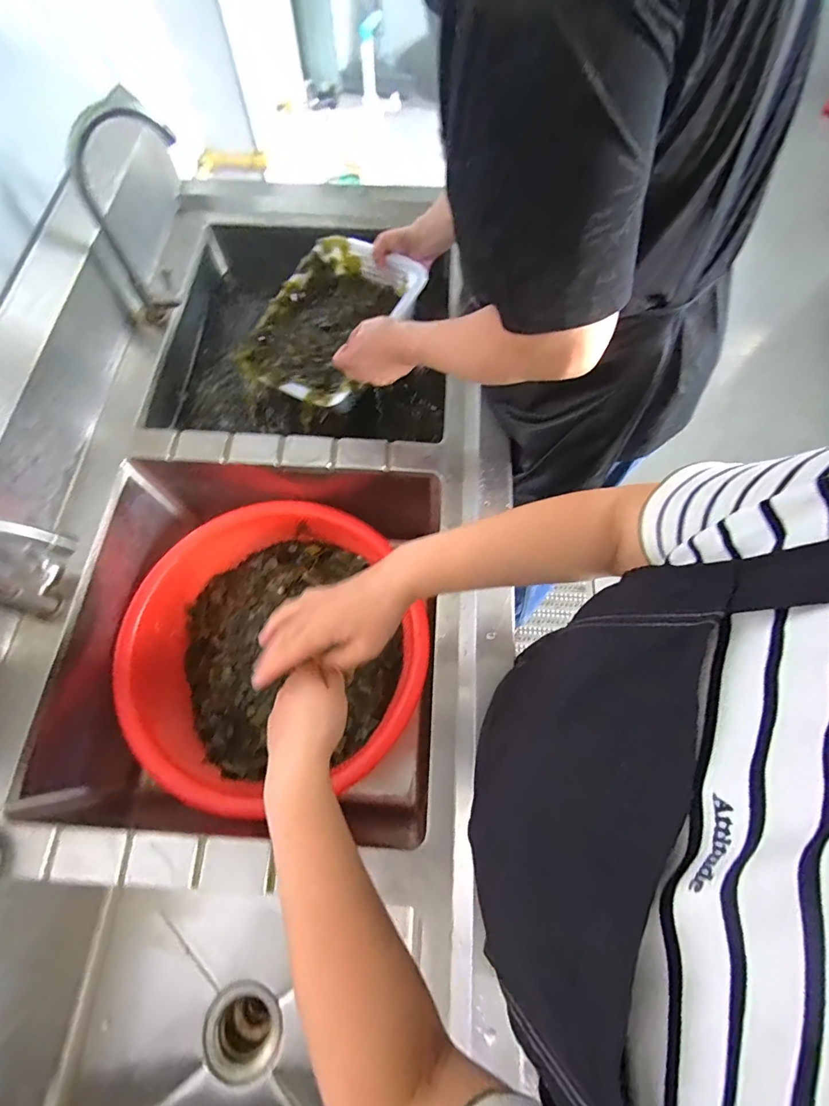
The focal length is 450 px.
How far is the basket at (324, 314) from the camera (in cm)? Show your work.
Edge pixels: (371, 244), (272, 388)
Actual span ~ 29.7 cm
Span in pixels = sqrt((371 - 272)**2 + (388 - 244)**2) = 175 px
Depth = focal length * actual span / span in pixels = 450 * 29.7 / 175 = 76.4 cm
